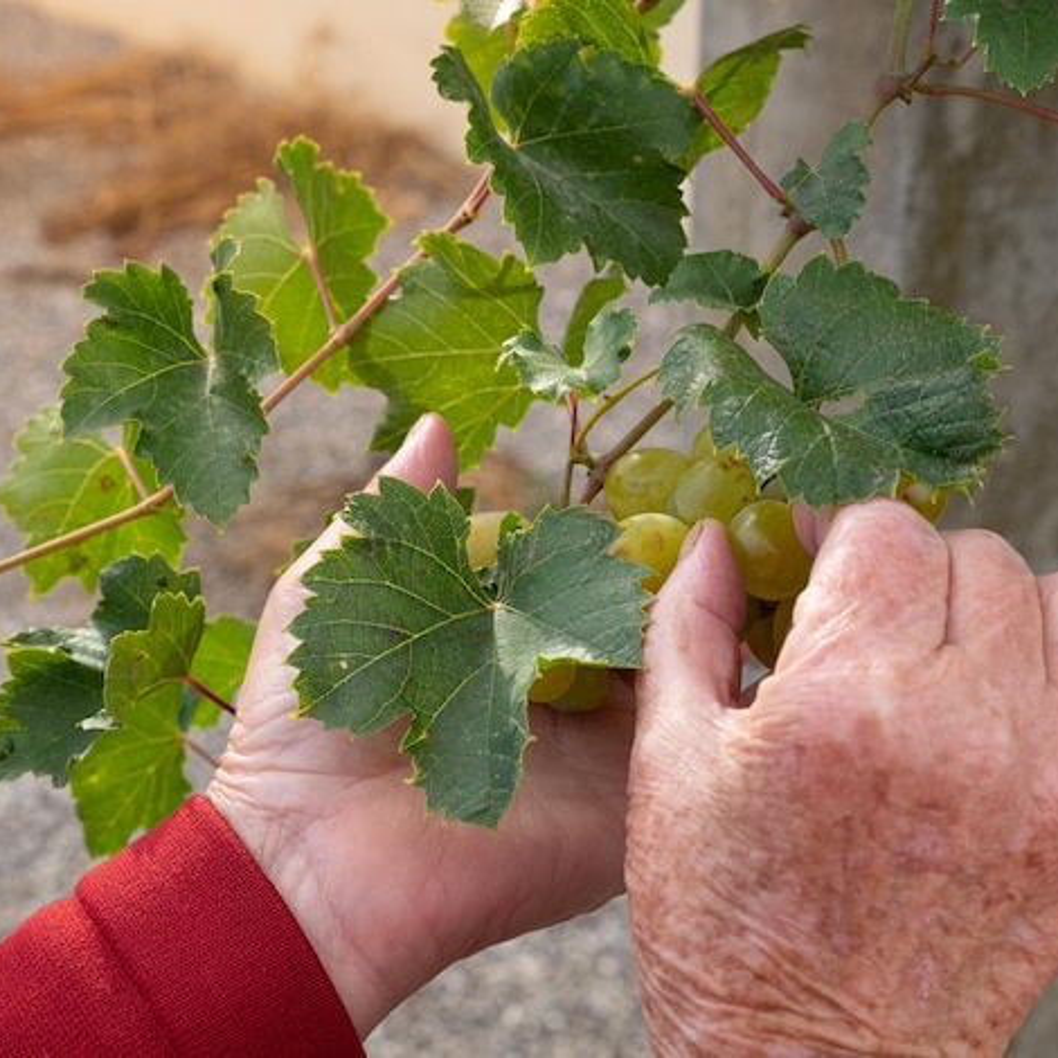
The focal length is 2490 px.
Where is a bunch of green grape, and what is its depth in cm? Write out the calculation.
Position in the image: (667, 523)
Edges: (478, 568), (937, 491)
Size in the image = √((937 - 478)² + (568 - 491)²) = 465 px
Actual size ≈ 10.3 cm
Depth = focal length × actual size / size in the image = 2490 × 10.3 / 465 = 55.2 cm
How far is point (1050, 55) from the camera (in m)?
0.518
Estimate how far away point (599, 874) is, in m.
0.623
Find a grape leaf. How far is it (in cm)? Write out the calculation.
Position in the image: (458, 633)
Edges: (296, 683), (633, 584)
Size in the image = √((633 - 296)² + (683 - 584)²) = 351 px
Actual size ≈ 7.3 cm
Depth = focal length × actual size / size in the image = 2490 × 7.3 / 351 = 51.8 cm
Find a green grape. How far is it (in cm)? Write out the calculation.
Position in the image: (768, 550)
Edges: (755, 503), (784, 597)
Size in the image = √((784 - 755)² + (597 - 503)²) = 98 px
Actual size ≈ 2.1 cm
Depth = focal length × actual size / size in the image = 2490 × 2.1 / 98 = 53.4 cm
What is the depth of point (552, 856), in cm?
60.6
